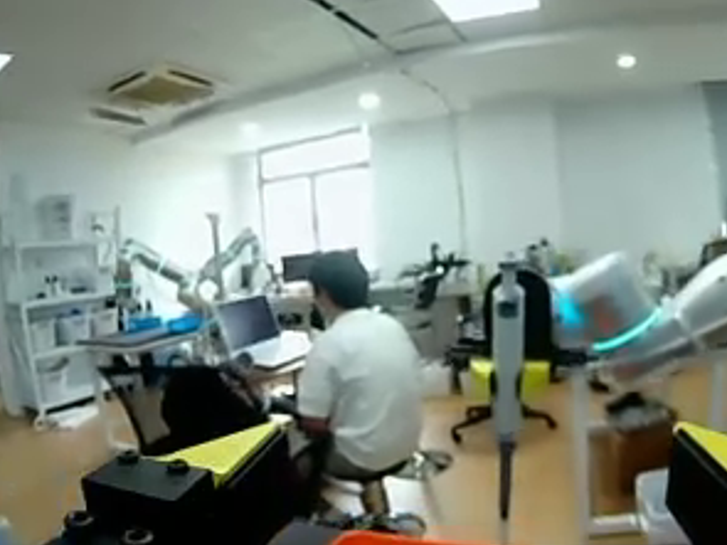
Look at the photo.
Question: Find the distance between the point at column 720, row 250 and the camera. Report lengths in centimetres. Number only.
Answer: 380.5

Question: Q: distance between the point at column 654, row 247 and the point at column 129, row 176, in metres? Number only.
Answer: 5.412

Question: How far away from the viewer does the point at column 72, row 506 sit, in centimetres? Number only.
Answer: 228.6

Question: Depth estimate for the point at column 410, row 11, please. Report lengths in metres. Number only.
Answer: 3.040

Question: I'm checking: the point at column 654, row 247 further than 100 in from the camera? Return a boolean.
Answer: true

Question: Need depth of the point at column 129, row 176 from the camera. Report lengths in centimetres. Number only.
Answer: 514.8

